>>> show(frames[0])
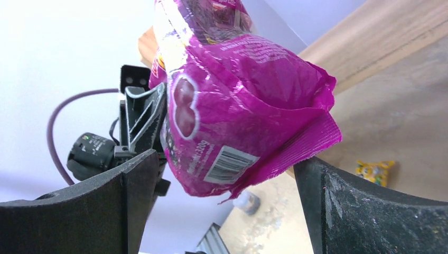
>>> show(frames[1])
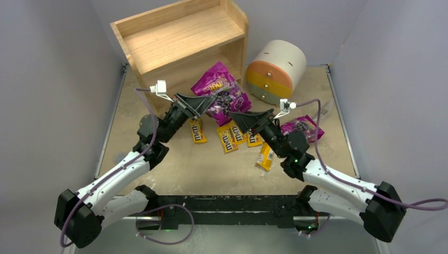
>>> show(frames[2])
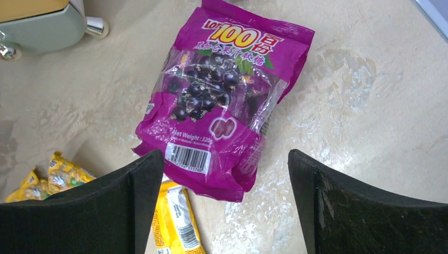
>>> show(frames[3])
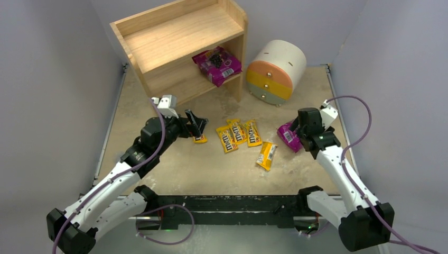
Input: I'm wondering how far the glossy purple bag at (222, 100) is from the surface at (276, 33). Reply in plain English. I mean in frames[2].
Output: Straight-line distance, the surface at (276, 33) to the glossy purple bag at (222, 100): 8.1 centimeters.
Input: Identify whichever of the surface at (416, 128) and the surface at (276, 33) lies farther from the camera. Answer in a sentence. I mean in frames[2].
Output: Out of the surface at (416, 128) and the surface at (276, 33), the one further from the camera is the surface at (416, 128).
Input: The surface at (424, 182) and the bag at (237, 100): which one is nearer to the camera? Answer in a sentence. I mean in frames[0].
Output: Of the surface at (424, 182) and the bag at (237, 100), the camera is closer to the bag at (237, 100).
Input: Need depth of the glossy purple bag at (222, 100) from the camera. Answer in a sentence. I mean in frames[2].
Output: The glossy purple bag at (222, 100) appears at a camera distance of 21.0 centimeters.
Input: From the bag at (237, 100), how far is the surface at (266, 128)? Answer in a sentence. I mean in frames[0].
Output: Taking depth into account, the bag at (237, 100) and the surface at (266, 128) are 2.0 centimeters apart.
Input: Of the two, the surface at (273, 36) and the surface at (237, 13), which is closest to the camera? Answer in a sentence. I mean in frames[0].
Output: Between the surface at (273, 36) and the surface at (237, 13), the one more in the foreground is the surface at (237, 13).
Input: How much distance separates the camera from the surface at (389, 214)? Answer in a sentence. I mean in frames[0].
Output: The surface at (389, 214) lies at roughly 6.2 centimeters from the camera.
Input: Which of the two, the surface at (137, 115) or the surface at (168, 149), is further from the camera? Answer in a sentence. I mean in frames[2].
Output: Of the two, the surface at (137, 115) and the surface at (168, 149), the farther is the surface at (137, 115).
